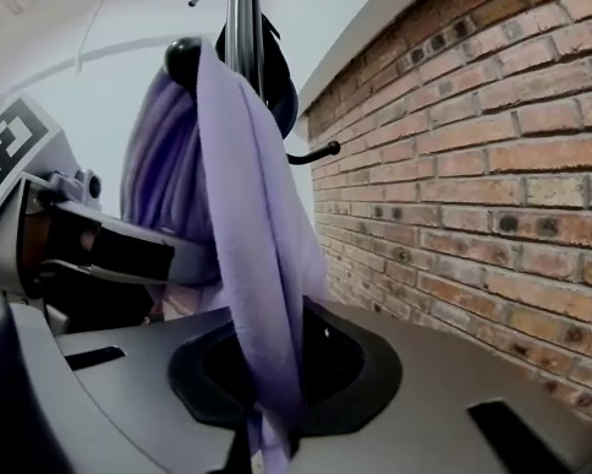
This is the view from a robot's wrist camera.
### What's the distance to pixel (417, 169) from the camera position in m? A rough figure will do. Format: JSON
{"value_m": 0.40}

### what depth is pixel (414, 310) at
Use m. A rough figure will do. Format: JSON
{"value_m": 0.48}

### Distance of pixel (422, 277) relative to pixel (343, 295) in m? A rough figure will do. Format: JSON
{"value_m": 0.47}

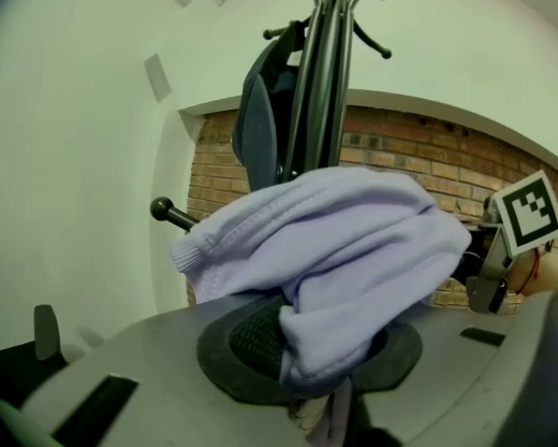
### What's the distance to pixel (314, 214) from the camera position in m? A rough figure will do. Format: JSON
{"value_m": 0.09}

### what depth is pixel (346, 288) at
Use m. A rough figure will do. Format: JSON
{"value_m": 0.08}

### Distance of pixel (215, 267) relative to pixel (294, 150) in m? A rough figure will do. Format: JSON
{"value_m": 0.11}

